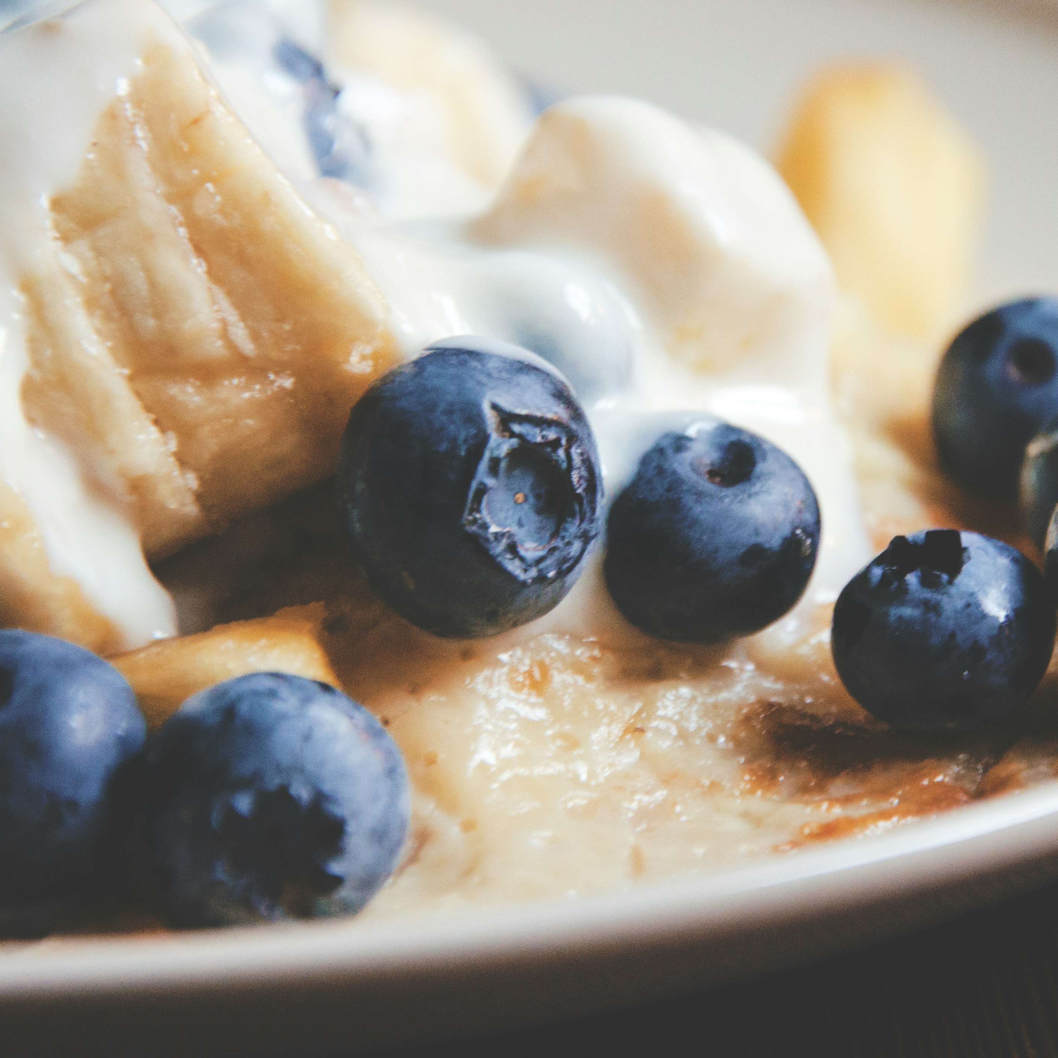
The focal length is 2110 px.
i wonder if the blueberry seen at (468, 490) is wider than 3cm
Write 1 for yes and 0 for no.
0

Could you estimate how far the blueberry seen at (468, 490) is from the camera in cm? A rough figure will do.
10cm

